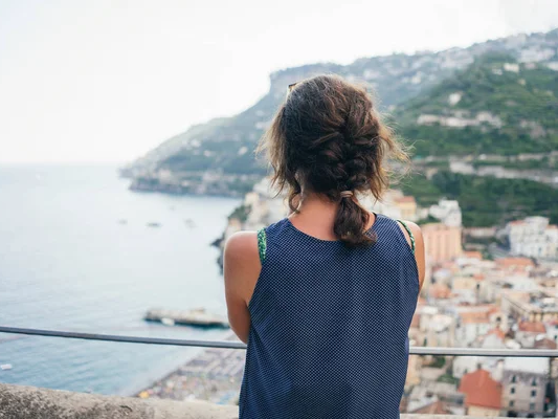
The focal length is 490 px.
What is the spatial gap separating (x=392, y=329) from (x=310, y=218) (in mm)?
166

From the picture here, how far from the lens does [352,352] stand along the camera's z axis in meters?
0.55

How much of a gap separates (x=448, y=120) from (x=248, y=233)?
1114 inches

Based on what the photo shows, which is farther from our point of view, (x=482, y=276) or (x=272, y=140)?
(x=482, y=276)

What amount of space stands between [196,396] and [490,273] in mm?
9948

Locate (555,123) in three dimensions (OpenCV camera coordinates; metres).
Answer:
(12.10, -3.78, 21.14)

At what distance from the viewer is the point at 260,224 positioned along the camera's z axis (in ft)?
67.4

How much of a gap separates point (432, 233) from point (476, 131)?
10.9 m

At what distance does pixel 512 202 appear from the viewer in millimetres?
19740

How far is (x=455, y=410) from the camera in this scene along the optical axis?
6.97 m

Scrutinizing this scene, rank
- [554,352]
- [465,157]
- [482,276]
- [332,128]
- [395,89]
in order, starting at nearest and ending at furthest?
[332,128], [554,352], [482,276], [465,157], [395,89]

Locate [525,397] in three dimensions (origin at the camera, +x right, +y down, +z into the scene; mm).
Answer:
(2312, 1766, 4546)

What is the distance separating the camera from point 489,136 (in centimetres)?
2466

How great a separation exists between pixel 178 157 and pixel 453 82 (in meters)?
18.7

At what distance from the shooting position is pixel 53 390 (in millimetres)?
1256

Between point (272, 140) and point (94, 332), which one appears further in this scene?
point (94, 332)

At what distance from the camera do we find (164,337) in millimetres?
1251

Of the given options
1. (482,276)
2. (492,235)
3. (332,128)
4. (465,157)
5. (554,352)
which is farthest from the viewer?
(465,157)

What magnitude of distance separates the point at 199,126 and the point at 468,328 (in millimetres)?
27480

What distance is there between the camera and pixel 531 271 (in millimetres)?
13865

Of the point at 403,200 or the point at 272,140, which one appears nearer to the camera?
the point at 272,140

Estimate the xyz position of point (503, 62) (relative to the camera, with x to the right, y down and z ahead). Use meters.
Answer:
(14.05, -9.23, 30.37)

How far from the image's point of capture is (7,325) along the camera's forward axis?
1.35 meters
